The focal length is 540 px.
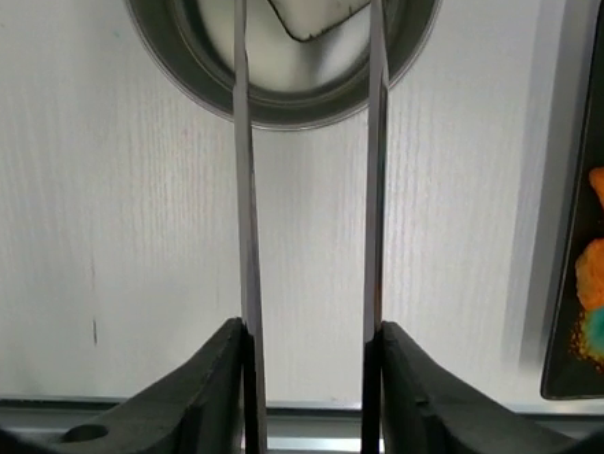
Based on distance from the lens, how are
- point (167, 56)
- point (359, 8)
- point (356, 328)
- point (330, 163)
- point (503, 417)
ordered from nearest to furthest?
point (503, 417)
point (167, 56)
point (359, 8)
point (330, 163)
point (356, 328)

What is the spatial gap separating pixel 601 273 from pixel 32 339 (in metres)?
0.30

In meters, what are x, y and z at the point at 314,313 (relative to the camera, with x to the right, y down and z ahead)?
(0.007, 0.049, 0.297)

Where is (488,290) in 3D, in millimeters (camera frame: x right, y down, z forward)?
(105, 36, 294)

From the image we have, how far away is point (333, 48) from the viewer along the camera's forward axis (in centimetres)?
25.9

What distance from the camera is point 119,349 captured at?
0.992 ft

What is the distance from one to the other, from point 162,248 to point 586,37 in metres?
0.24

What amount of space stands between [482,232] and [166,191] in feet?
0.55

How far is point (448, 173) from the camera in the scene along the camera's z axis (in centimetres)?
27.8

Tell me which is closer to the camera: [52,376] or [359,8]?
[359,8]

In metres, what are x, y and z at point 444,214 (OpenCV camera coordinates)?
(0.076, -0.006, 0.283)

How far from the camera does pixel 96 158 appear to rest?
275mm

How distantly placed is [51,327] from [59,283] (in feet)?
0.09

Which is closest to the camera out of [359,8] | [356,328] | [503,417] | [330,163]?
[503,417]

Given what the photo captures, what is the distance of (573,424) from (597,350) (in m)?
0.07

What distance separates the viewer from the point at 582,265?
10.13 inches

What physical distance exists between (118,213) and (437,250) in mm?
170

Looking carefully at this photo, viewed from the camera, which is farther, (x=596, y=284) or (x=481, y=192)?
(x=481, y=192)

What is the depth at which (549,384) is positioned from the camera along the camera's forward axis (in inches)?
11.11

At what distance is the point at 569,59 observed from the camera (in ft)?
0.86

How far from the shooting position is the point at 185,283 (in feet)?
0.96

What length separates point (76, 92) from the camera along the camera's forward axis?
26.7 cm

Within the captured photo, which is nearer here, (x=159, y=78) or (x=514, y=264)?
(x=159, y=78)
